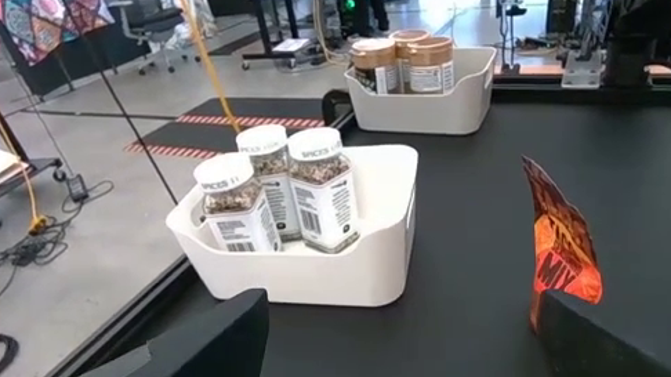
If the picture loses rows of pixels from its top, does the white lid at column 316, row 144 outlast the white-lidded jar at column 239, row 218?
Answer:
no
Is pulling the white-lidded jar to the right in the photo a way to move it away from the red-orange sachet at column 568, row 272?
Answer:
no
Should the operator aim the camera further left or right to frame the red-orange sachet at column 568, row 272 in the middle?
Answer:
right
